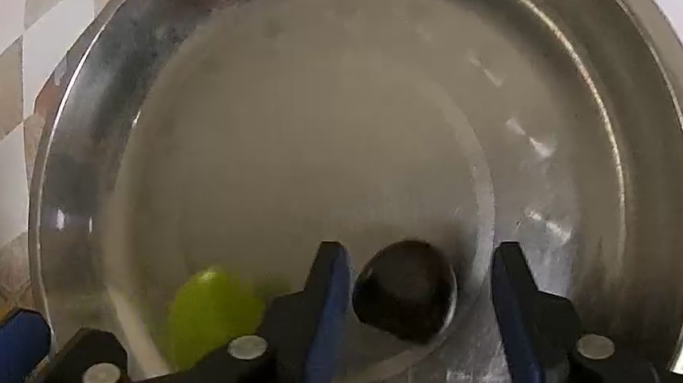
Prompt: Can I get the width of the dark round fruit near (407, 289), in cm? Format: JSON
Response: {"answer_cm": 2.6}

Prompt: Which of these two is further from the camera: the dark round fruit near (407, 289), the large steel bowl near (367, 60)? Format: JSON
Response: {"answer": "large steel bowl"}

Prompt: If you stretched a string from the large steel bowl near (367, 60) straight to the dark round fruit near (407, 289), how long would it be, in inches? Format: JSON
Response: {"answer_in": 3.2}

